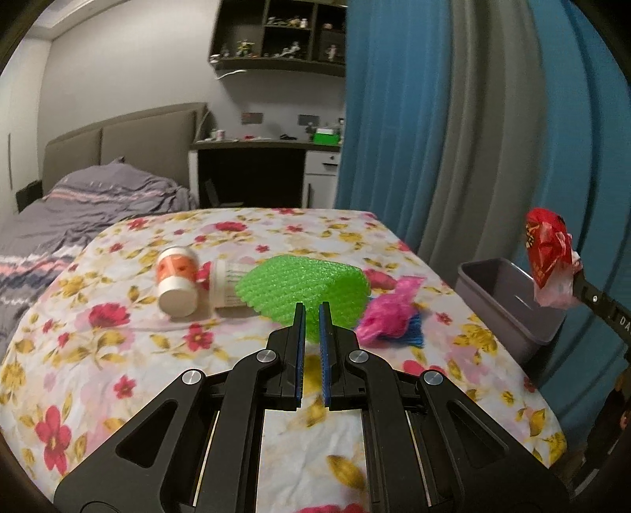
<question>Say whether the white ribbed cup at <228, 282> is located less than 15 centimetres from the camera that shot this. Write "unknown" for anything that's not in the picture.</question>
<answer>Nope</answer>
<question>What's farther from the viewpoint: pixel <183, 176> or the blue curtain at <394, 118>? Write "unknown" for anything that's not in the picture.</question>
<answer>Pixel <183, 176></answer>
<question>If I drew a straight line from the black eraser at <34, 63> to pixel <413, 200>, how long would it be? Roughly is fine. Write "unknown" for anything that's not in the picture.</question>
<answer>unknown</answer>
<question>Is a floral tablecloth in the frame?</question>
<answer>Yep</answer>
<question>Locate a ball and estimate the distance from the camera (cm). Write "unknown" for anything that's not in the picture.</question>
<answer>unknown</answer>
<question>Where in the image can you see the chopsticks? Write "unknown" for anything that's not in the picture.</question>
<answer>unknown</answer>
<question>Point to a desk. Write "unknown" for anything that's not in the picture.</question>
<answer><264, 143></answer>
